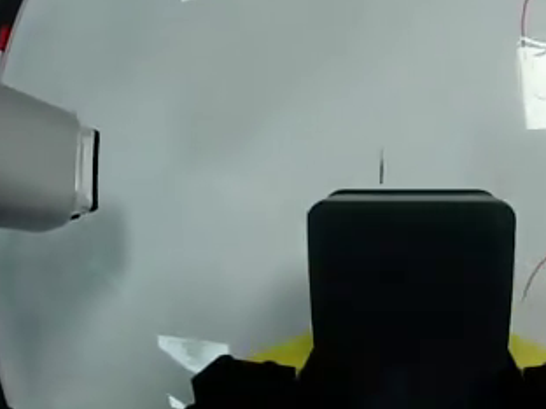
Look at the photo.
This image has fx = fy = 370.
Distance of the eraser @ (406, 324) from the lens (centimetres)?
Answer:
Looks like 7.7 centimetres.
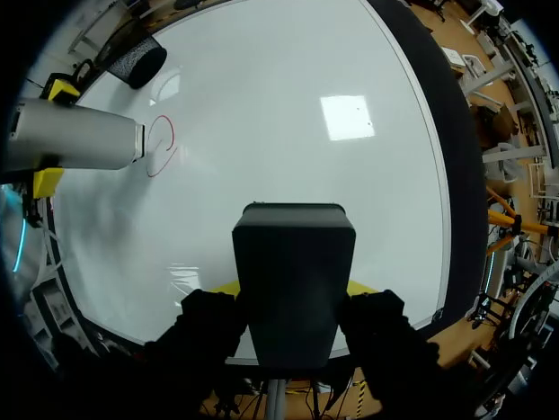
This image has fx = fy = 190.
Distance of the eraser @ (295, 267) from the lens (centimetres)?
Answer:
Looks like 7.7 centimetres.
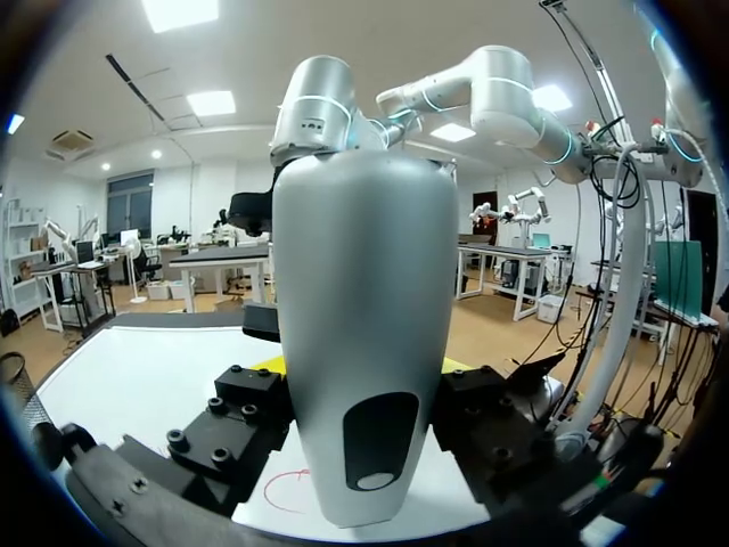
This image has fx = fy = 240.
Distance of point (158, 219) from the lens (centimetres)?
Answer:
Looks like 376.3 centimetres.
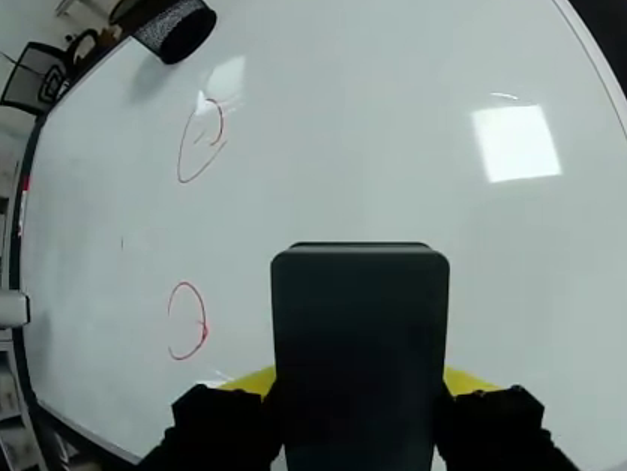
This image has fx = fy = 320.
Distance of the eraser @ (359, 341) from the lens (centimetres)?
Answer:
Looks like 8.1 centimetres.
